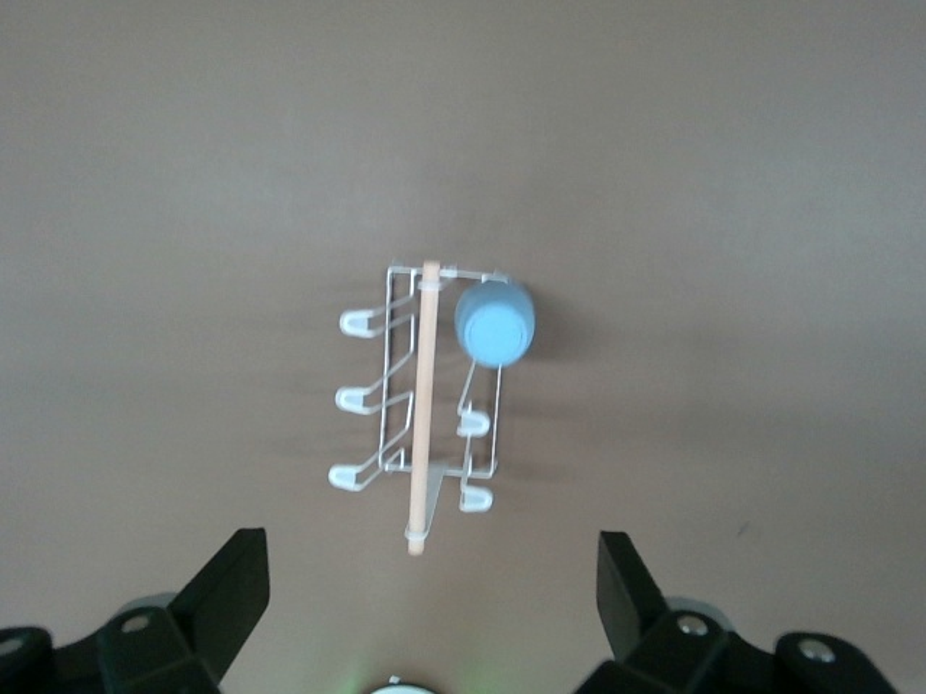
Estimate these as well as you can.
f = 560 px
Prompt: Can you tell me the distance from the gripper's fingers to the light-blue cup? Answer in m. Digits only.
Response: 0.309

